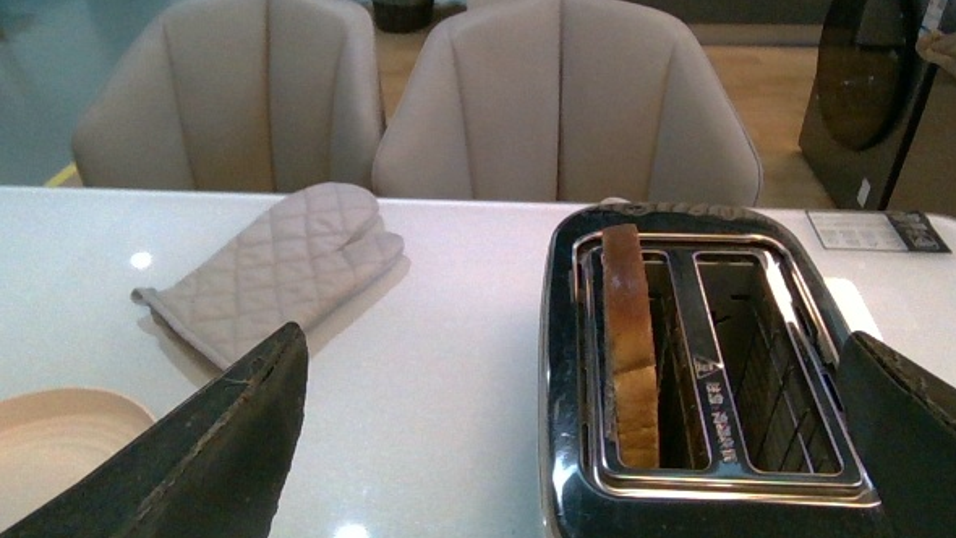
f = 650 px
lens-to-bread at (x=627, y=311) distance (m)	0.286
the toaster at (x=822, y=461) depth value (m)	0.283
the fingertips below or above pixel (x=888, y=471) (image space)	above
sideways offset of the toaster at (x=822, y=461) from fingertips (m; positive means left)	-0.126
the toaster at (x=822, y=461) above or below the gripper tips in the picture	below
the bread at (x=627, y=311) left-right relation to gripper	right
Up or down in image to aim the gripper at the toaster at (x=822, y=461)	down
